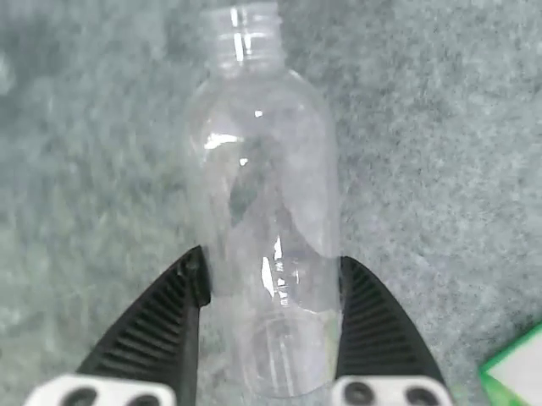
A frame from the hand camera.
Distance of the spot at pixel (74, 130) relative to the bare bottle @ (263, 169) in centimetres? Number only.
7.8

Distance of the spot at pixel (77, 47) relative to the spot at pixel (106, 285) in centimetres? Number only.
9.7

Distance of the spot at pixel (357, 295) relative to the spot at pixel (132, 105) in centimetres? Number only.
11.5

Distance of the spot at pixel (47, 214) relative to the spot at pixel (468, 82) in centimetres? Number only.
19.5

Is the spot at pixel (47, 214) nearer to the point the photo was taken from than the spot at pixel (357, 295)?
no

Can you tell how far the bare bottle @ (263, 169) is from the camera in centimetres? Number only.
14.6

